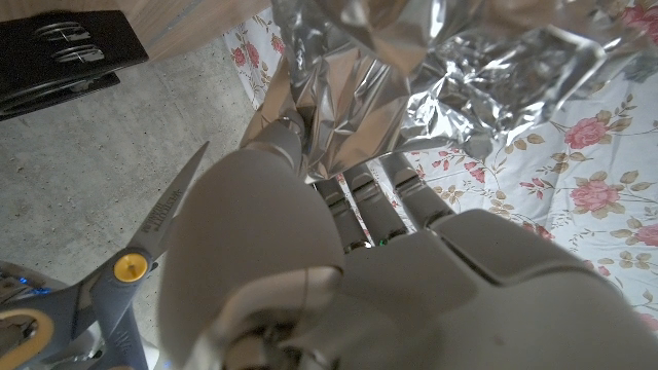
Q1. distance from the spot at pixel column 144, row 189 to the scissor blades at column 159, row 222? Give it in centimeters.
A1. 71.3 cm

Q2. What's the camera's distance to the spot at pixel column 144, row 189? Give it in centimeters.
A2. 71.8 cm

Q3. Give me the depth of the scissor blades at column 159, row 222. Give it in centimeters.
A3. 16.2 cm

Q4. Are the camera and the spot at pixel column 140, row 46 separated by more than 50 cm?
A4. No

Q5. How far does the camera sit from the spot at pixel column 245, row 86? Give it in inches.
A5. 32.9 in

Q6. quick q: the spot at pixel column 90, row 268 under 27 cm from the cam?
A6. No

